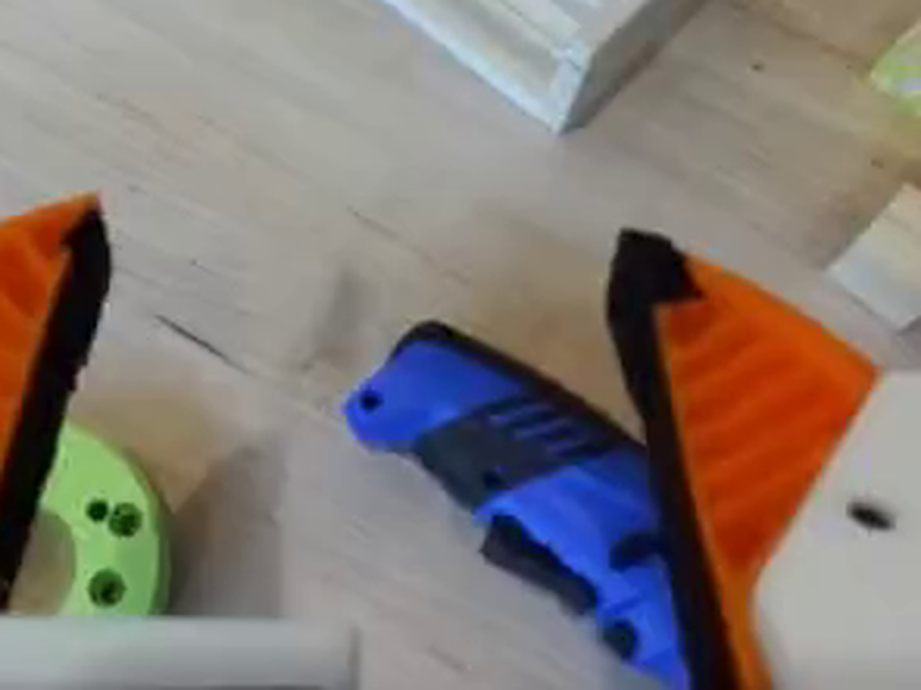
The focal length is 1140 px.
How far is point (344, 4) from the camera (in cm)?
43.1
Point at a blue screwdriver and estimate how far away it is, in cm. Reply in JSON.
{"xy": [526, 482], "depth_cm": 31.9}
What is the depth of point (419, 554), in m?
0.344
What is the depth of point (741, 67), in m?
0.421
